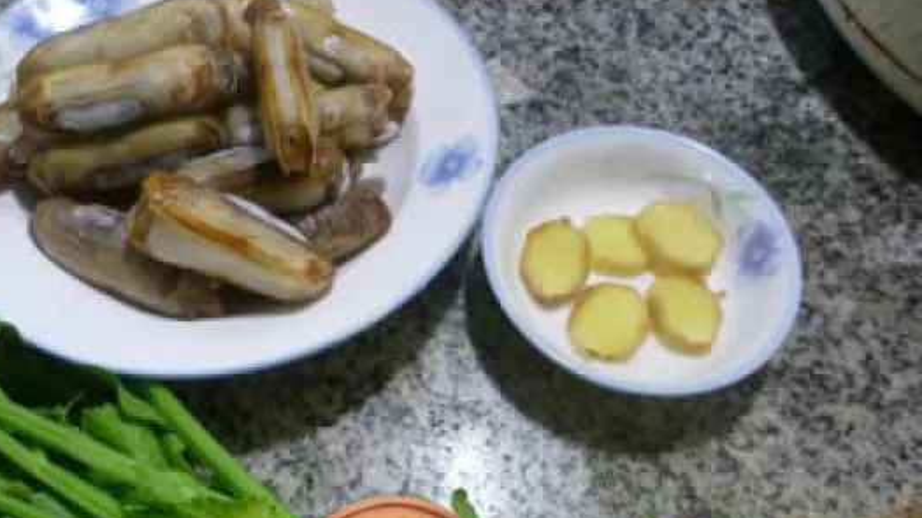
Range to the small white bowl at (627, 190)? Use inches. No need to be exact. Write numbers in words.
Twenty-five inches
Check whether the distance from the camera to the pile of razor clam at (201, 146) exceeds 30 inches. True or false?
False
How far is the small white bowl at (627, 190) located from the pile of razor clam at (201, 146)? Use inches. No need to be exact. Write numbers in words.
Six inches
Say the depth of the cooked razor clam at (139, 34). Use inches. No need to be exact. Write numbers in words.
Twenty-three inches
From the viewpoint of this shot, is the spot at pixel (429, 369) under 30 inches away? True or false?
True
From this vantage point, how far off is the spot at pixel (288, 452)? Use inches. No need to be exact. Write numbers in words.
Twenty-four inches
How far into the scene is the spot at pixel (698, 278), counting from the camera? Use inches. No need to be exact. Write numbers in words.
Twenty-four inches
